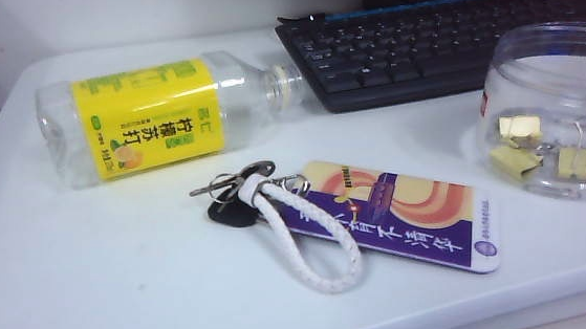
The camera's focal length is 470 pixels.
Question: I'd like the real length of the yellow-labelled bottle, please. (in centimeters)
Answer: 17.4 cm

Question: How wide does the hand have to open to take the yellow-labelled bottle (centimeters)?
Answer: 6.2 cm

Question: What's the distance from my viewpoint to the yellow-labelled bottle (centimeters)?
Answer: 29.1 cm

